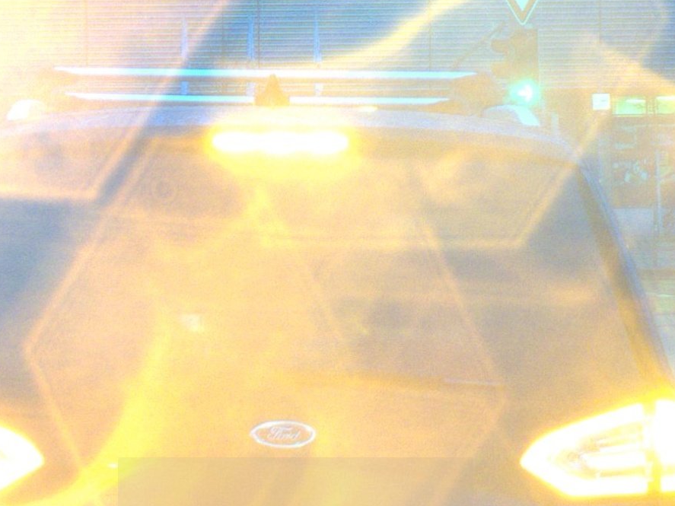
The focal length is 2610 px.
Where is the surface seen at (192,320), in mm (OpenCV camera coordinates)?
(-263, 121, 4713)

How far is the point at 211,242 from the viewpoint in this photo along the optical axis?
4724 millimetres

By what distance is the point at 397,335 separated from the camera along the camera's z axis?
477 cm

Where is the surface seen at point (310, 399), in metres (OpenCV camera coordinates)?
(-0.05, 0.26, 4.72)

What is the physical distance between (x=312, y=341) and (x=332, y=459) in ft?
0.71

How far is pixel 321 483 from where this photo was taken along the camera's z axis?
4681mm

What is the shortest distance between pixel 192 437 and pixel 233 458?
9 centimetres

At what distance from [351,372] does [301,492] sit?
9.3 inches

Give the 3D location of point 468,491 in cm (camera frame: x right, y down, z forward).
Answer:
(24, 43, 471)

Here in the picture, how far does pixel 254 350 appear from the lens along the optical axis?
470 cm

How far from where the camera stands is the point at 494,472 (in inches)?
187

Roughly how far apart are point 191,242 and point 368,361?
39 cm

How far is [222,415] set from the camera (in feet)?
15.4

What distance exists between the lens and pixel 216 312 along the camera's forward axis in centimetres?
474

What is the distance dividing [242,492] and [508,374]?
52 cm

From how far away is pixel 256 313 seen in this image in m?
4.75

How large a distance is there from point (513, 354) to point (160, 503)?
0.70m

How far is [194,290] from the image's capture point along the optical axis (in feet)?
15.5
